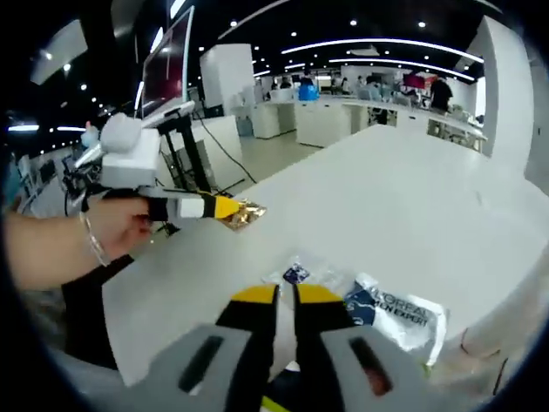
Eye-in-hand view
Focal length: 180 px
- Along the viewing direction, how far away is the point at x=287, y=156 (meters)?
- Its depth is about 2.534 meters.
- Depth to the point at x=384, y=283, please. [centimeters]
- The camera is 15.2 centimeters from the point at x=384, y=283.
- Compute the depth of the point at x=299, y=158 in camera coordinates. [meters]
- Close to 2.406 meters.
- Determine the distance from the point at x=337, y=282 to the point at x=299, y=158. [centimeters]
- 237.0 centimeters
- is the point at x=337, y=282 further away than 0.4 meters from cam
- no
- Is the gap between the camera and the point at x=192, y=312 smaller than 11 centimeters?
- no
